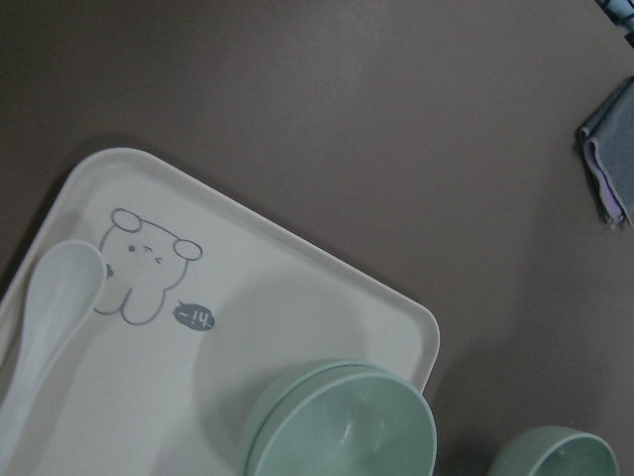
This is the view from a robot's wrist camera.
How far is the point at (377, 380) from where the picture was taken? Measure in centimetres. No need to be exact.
About 31 centimetres
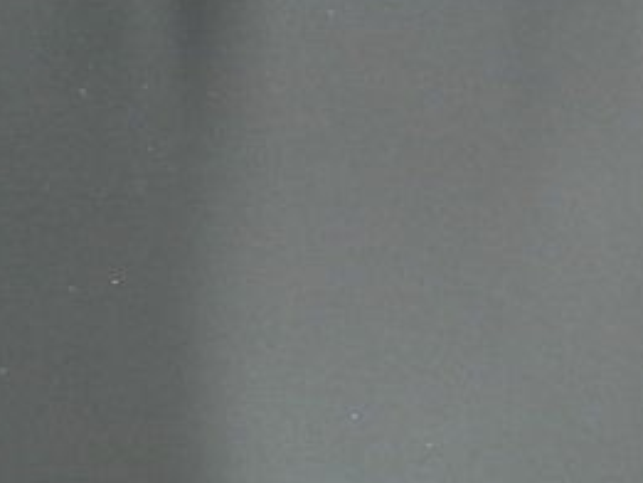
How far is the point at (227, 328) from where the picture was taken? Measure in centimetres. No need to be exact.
About 34 centimetres
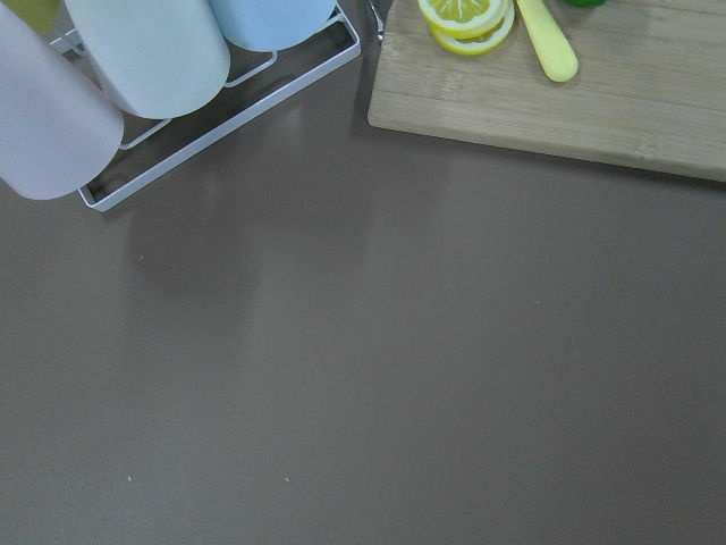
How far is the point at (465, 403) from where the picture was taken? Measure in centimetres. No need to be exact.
About 35 centimetres
